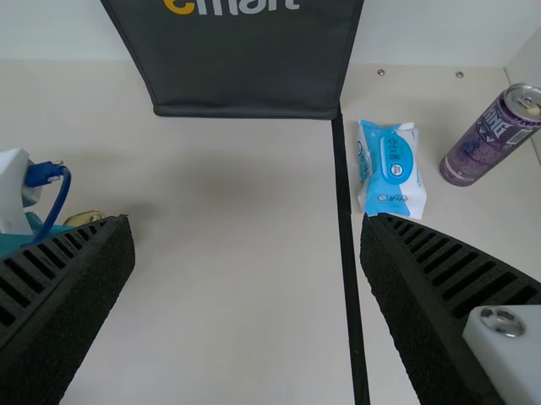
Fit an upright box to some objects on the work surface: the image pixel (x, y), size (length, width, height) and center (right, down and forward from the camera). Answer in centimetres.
blue wet wipes pack: [390, 180], [13.7, 8.5, 5.8], [16.6, -4.8, 47.2] cm

